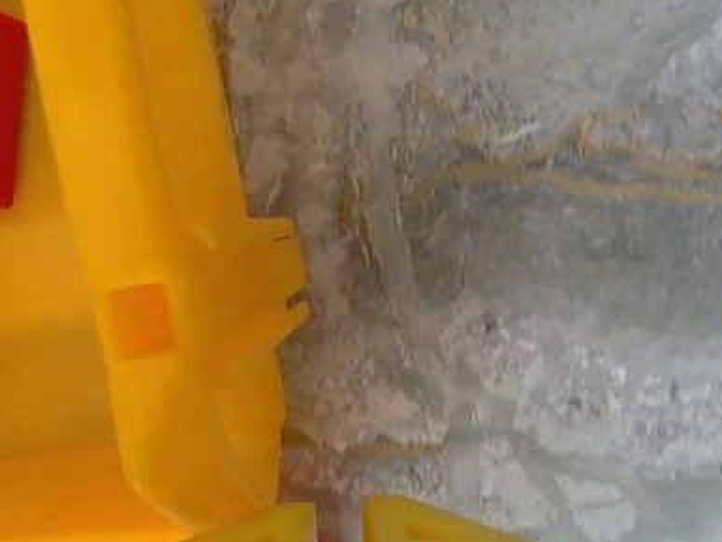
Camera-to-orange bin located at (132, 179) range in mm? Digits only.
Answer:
80
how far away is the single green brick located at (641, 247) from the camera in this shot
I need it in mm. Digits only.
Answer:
no single green brick in this image
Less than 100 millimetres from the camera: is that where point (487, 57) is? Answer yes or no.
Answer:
no
